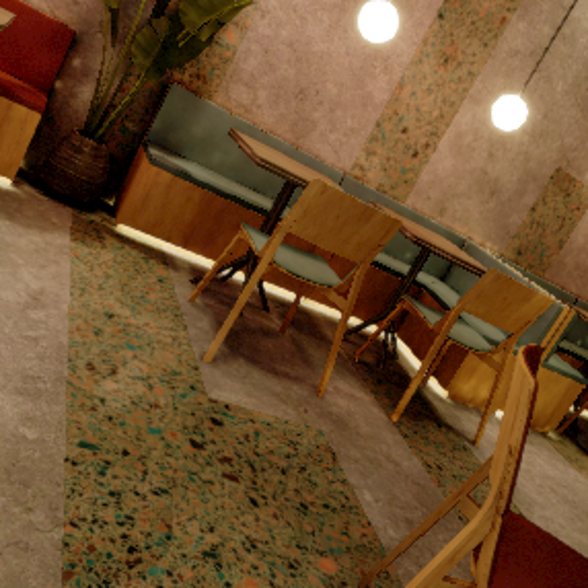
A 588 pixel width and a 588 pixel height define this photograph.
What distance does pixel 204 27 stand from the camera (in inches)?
133

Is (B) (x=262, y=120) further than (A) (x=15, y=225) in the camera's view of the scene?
Yes

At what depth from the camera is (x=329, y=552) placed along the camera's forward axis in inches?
75.9

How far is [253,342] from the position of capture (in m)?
3.13

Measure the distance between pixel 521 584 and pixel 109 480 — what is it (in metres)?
1.04

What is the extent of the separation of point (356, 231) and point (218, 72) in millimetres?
1745

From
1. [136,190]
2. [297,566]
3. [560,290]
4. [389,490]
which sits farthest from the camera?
[560,290]

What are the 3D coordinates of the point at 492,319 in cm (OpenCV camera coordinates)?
(97, 12, 312)

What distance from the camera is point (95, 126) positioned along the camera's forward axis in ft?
11.6

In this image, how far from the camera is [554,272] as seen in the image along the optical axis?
523 centimetres

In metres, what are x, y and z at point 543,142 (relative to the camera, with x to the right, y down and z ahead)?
(1.86, -1.12, 4.69)

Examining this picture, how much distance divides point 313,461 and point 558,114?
137 inches

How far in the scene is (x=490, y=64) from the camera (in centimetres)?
432

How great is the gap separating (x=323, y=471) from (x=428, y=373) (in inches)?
63.5

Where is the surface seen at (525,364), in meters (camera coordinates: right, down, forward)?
(0.46, 0.14, 1.26)

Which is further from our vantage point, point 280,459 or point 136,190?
point 136,190

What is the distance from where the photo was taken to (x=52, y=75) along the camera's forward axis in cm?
360

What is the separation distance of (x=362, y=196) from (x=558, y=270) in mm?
1974

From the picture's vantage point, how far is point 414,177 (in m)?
4.52

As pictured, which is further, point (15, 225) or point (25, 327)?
point (15, 225)

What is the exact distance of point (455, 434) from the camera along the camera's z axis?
3.34 m

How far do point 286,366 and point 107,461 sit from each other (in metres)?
1.31

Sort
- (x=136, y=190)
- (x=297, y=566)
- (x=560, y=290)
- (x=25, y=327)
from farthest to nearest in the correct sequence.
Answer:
(x=560, y=290) > (x=136, y=190) > (x=25, y=327) > (x=297, y=566)
